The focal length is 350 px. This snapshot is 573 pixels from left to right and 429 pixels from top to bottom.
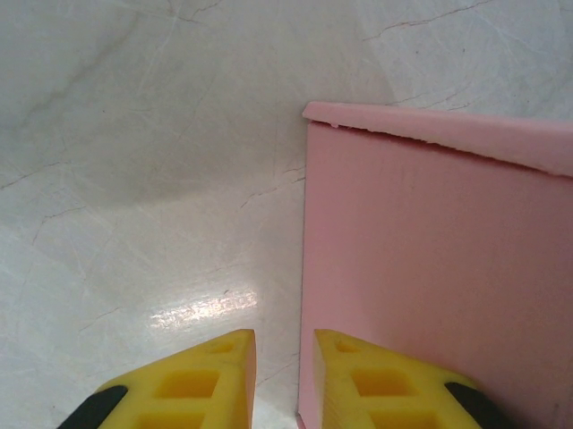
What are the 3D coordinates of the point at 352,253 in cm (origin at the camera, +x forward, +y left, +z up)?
(10.7, -2.2, -1.1)

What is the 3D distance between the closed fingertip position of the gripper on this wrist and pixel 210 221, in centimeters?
5.9

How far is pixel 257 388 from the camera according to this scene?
165 mm

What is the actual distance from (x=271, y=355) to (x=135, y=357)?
58mm

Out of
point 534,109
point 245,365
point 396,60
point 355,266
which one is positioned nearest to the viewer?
point 245,365

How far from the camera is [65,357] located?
0.134 m

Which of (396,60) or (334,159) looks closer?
(334,159)

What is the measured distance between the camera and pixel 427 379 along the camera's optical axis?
64 mm

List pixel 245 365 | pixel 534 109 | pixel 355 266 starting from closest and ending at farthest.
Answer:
pixel 245 365
pixel 355 266
pixel 534 109

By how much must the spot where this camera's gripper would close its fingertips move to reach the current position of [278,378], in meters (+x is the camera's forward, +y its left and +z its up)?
(0.074, 0.002, -0.042)

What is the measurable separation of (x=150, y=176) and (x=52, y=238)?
0.129ft

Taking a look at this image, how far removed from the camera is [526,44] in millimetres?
146

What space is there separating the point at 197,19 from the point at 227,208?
0.210 ft

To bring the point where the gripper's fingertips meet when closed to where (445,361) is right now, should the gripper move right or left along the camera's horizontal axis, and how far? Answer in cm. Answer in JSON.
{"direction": "right", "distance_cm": 3.3}

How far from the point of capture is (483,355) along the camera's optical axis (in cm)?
6.3

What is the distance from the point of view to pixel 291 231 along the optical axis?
0.471 ft

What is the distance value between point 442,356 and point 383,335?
22mm

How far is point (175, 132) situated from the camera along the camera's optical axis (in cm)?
11.9

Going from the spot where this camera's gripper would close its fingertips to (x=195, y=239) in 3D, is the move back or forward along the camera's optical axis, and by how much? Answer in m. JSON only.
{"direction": "forward", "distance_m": 0.041}

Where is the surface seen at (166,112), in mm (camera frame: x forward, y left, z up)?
(116, 38, 34)

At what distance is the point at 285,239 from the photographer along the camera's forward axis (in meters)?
0.144

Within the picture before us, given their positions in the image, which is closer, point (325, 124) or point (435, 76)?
point (325, 124)

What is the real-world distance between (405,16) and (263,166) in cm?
7.6

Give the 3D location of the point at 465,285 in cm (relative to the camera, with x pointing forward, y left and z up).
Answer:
(6.6, -3.5, -1.3)

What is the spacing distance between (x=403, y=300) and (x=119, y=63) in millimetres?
107

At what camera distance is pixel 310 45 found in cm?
12.2

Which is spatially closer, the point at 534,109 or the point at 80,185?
the point at 80,185
